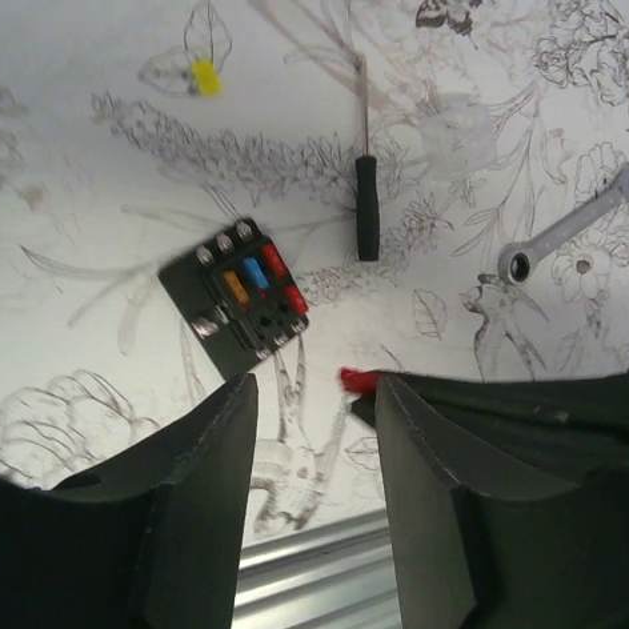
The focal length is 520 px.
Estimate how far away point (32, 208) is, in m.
0.27
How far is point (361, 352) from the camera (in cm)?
39.2
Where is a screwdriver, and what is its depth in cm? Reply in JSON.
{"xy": [365, 165], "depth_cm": 36.6}
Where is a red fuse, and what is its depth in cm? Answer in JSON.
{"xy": [291, 292], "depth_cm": 32.7}
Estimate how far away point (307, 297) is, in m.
0.36
